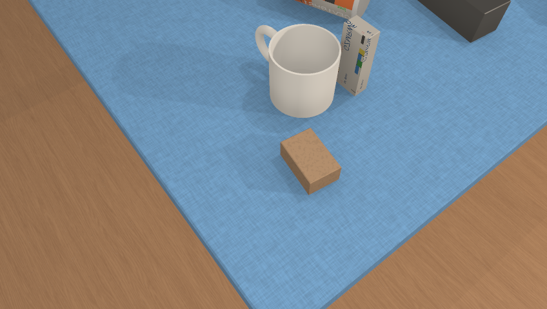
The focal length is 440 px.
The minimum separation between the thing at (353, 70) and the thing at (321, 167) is 8 cm.
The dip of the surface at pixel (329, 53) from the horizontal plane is 90 deg.
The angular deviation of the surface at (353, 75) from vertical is 0 deg.
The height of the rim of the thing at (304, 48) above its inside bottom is 7 cm.
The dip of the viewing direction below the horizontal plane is 57 deg.
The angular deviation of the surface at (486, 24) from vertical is 0 deg.
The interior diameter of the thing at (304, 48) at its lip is 7 cm.
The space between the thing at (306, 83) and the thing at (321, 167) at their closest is 3 cm.
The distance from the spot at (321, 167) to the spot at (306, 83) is 9 cm.
